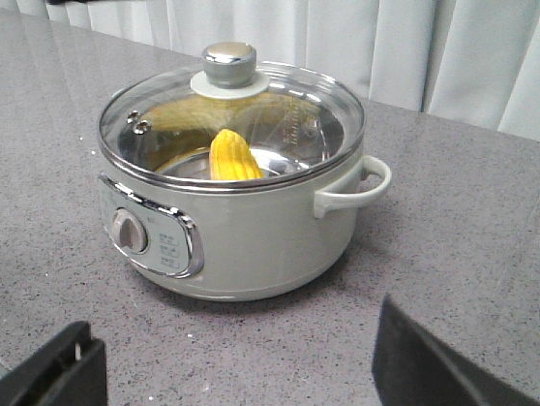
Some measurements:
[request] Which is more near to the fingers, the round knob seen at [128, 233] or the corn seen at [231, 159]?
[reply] the round knob
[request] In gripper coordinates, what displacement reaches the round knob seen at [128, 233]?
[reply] left by 86 millimeters / down by 74 millimeters / forward by 262 millimeters
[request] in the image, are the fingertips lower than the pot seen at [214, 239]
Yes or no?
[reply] yes
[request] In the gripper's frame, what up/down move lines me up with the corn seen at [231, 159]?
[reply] down by 33 millimeters
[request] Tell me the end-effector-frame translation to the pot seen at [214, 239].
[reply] left by 15 millimeters / down by 70 millimeters / forward by 238 millimeters
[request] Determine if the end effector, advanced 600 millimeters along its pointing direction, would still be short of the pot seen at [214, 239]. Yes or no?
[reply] no
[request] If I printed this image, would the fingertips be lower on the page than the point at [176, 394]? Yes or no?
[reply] no
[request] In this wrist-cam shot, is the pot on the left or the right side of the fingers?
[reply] left
